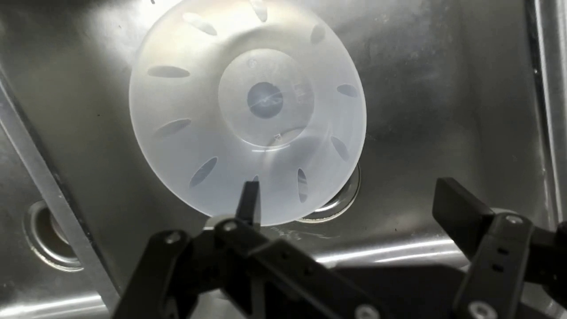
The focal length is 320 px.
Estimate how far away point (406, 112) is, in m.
0.316
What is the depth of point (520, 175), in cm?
22.9
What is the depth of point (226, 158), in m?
0.329
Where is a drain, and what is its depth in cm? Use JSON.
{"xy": [48, 242], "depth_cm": 48.2}
